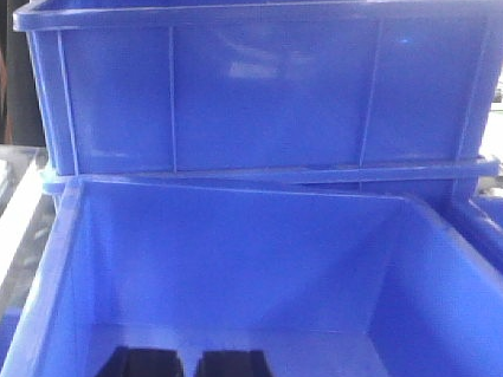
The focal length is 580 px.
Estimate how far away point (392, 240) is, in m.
0.572
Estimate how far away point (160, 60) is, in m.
0.515
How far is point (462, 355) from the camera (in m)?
0.446
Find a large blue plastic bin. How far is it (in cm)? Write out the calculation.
Position in the image: (172, 83)
Opposite edges: (37, 84), (495, 84)
Span in the image = 495 - 37 = 458 px
Real span ≈ 41.9 cm
Depth = focal length * real span / span in the image = 580 * 41.9 / 458 = 53.1 cm
